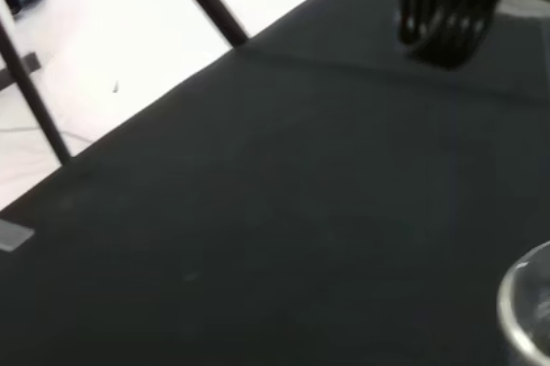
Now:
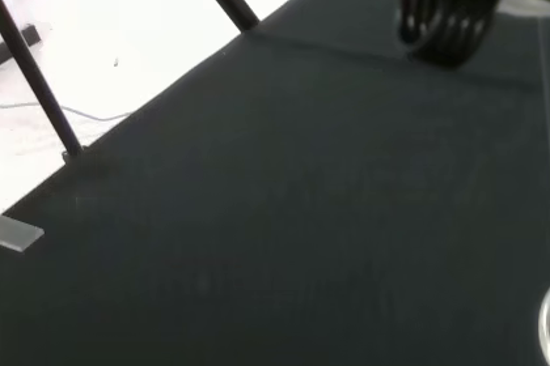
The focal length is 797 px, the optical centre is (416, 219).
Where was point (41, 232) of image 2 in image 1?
[31, 232]
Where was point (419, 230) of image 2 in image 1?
[401, 231]
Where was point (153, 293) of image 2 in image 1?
[139, 290]
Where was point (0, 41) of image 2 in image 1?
[2, 66]
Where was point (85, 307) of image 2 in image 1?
[72, 304]
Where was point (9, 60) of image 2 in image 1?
[11, 85]
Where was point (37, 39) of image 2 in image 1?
[38, 66]
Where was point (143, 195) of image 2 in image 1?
[132, 198]
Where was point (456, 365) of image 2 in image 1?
[432, 356]
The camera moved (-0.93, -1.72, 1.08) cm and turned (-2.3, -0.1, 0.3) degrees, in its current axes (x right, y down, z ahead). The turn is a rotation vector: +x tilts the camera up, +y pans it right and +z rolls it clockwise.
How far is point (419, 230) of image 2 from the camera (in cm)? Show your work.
Match in image 1: (401, 231)
Lens distortion: small
With the camera's turn undone = (401, 231) rotated by (2.3, 0.1, -0.3) degrees = (402, 199)
Parallax in y = 199 - 230 = -31 px
Pixels from centre = 199 - 219 = -20 px
Depth = (focal length · move down - pixels from centre · move ahead) / parallax = (797 · (-1.72) - (-20) · 1.08) / (-31) = (-1370.84 - (-21.6)) / (-31) = -1349.24 / (-31) = 43.5 cm
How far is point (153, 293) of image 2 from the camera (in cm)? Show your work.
Match in image 1: (139, 290)
Lens distortion: small
With the camera's turn undone = (139, 290) rotated by (2.3, 0.1, -0.3) degrees = (142, 259)
Parallax in y = 259 - 293 = -34 px
Pixels from centre = 259 - 219 = 40 px
Depth = (focal length · move down - pixels from centre · move ahead) / parallax = (797 · (-1.72) - 40 · 1.08) / (-34) = (-1370.84 - 43.2) / (-34) = -1414.04 / (-34) = 41.6 cm
